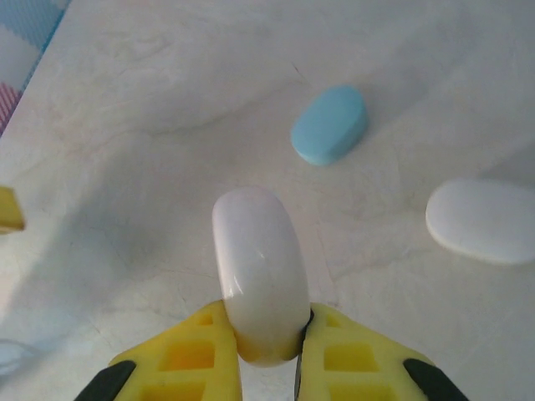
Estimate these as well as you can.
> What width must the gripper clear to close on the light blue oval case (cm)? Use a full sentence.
Width-wise, the light blue oval case comes in at 5.9 centimetres.
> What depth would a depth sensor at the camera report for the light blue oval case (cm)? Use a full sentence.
The photo places the light blue oval case at a depth of 22.9 centimetres.
